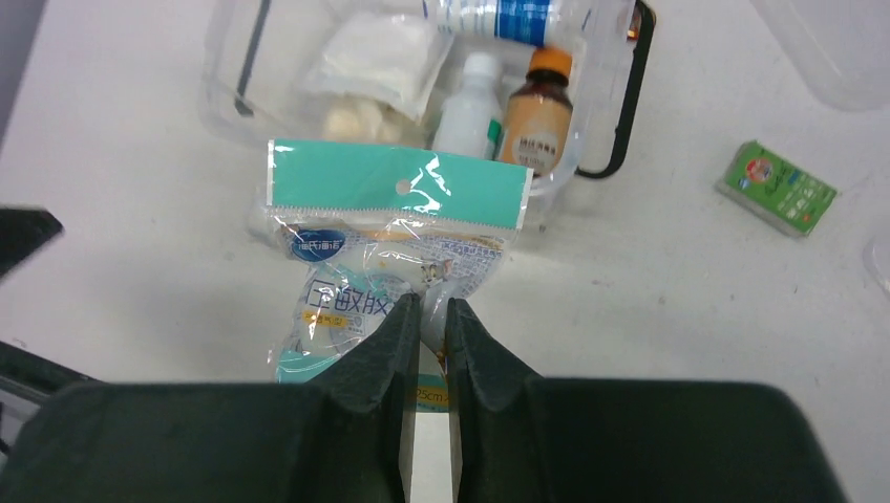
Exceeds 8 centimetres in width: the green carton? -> no
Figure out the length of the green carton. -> It comes to about 6.0 centimetres.
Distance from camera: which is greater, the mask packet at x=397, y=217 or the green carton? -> It's the green carton.
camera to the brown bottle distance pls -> About 29.2 centimetres.
